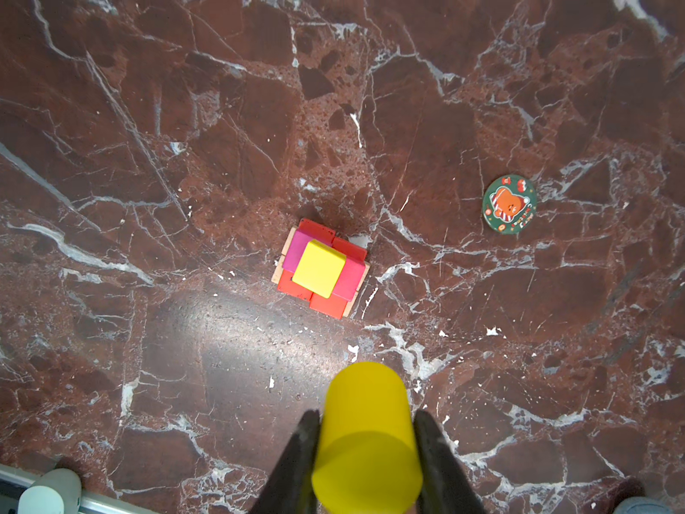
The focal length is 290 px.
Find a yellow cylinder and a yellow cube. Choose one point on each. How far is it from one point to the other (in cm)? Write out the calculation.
Yellow cylinder: at (366, 479), depth ≈ 7.6 cm
Yellow cube: at (320, 264), depth ≈ 20.5 cm
Gap across the image ≈ 5.9 cm
Depth gap = 20.5 − 7.6 = 12.9 cm
Distance = √(gap across the image² + depth gap²) = √(5.9² + 12.9²) = 14.2 cm
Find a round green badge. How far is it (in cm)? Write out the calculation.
Location: (509, 200)
Edge pixels: (483, 204), (536, 204)
Size in the image = 536 − 483 = 53 px
Real size ≈ 4.9 cm
Depth = focal length × real size ÷ size in the image = 290 × 4.9 ÷ 53 = 26.8 cm
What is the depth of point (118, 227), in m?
0.26
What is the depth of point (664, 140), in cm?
26.4
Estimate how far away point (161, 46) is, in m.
0.23
